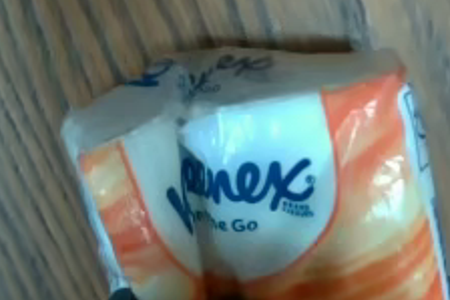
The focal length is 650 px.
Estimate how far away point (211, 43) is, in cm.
10.7
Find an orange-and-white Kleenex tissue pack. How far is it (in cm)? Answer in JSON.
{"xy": [254, 162], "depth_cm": 8.8}
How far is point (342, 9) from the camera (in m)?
0.11
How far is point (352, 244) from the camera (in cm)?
9.0
